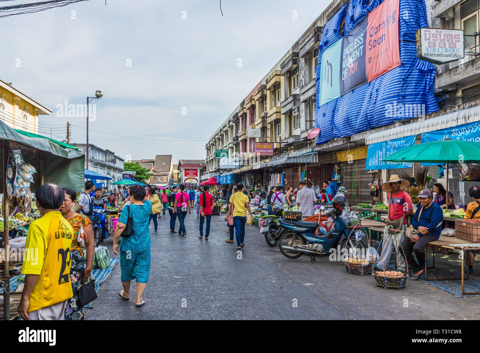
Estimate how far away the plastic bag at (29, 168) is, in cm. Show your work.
Opposite edges: (22, 164), (35, 172)
Real span ≈ 21.5 cm
Apparent span = √((35 - 22)² + (172 - 164)²) = 15 px
Focal length ≈ 360 px
Depth = focal length × real span / apparent span = 360 × 21.5 / 15 = 516.0 cm
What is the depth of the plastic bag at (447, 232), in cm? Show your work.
Opposite edges: (441, 231), (455, 232)
Real span ≈ 31.9 cm
Apparent span = √((455 - 441)² + (232 - 231)²) = 14 px
Depth = focal length × real span / apparent span = 360 × 31.9 / 14 = 820.3 cm
